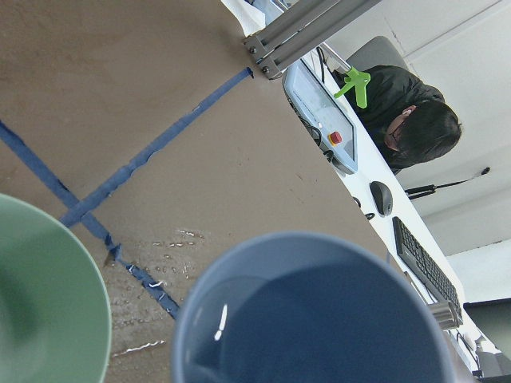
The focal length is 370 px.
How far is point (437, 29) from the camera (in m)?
2.04
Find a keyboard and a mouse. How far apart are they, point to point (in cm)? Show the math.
Keyboard: at (413, 255), depth ≈ 106.3 cm
Mouse: at (380, 191), depth ≈ 103.9 cm
Offset in the image plane ≈ 21.2 cm
Depth offset = 106.3 − 103.9 = 2.4 cm
Distance = √(offset in the image plane² + depth offset²) = √(21.2² + 2.4²) = 21.3 cm
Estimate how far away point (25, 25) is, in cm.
26.6
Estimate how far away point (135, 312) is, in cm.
24.6
